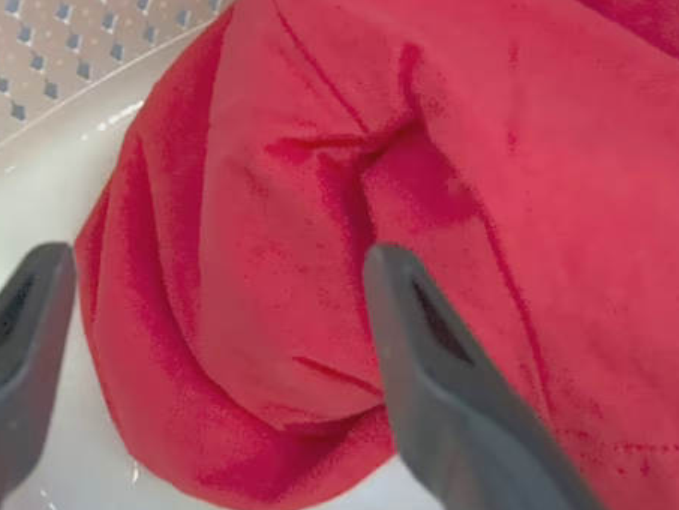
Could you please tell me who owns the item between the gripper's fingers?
I'm afraid the photo can't show who owns it, so I can't tell.
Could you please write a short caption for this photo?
A gripper is poised over a crumpled red cloth lying on a glossy white surface.
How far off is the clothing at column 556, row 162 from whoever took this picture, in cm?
13.1
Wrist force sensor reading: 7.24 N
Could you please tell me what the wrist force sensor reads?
The wrist force sensor reads 7.24 N.
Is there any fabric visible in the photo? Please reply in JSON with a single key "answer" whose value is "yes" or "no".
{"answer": "yes"}
